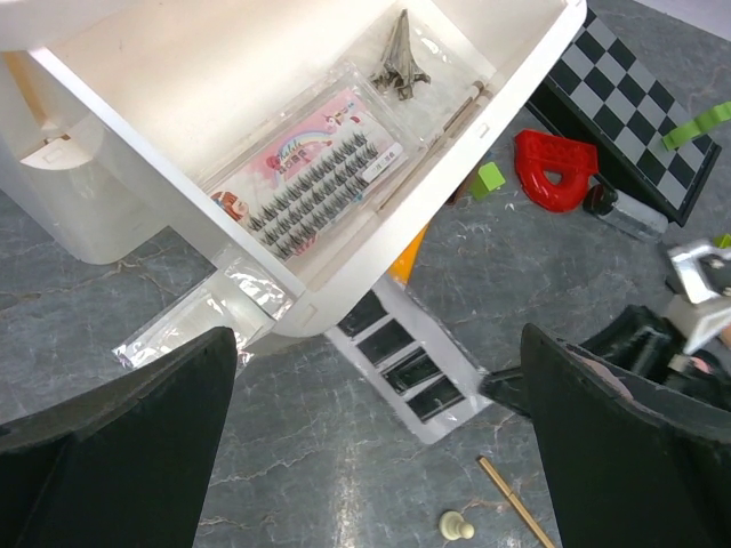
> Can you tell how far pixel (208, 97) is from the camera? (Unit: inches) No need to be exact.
10 inches
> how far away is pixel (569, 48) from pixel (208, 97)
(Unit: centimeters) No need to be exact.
47 centimeters
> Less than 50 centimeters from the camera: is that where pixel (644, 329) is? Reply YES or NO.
YES
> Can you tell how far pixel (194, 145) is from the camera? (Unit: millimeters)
241 millimeters
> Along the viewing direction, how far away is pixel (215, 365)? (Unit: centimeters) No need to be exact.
13 centimeters
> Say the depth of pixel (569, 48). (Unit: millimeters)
552 millimeters
